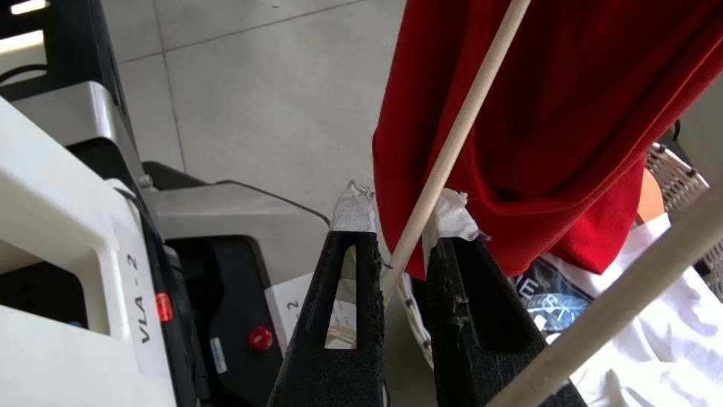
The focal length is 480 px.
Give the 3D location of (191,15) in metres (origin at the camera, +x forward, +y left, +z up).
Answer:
(1.084, 0.381, 0.424)

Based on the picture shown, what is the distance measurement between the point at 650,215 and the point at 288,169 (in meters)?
0.623

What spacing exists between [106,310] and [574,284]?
1.299ft

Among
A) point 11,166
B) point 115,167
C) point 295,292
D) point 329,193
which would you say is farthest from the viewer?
point 329,193

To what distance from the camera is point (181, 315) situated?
1.178 feet

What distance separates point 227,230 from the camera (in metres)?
0.604

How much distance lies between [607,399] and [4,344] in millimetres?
425

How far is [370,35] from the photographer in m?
1.040

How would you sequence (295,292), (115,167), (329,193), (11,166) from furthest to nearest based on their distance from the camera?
(329,193) > (295,292) > (115,167) > (11,166)

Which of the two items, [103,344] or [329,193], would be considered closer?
[103,344]

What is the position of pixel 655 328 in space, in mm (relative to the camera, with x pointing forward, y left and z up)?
(429, -270, -115)

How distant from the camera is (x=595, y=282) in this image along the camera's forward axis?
1.471 ft

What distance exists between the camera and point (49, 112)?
368 millimetres

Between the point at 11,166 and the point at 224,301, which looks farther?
the point at 224,301

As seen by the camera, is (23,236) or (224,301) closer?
(23,236)

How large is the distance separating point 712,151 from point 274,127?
0.765 metres

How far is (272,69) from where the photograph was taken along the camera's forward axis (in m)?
1.016

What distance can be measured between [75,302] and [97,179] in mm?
94

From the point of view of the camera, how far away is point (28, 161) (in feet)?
0.737

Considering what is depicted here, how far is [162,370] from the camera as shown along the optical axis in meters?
0.304

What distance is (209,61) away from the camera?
3.384 feet

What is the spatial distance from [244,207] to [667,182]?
1.656ft

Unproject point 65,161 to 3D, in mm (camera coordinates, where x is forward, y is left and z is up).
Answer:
(266, 165, 24)
